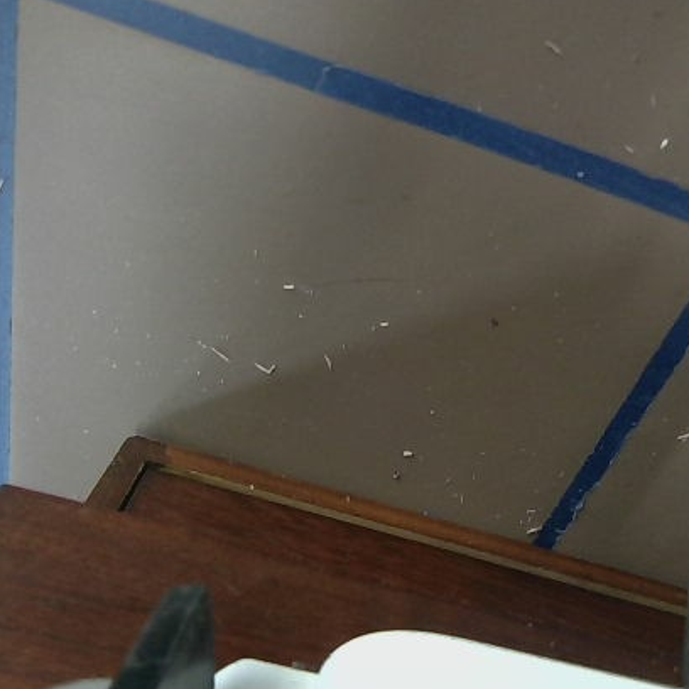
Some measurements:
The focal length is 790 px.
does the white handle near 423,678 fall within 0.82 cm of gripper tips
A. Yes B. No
B
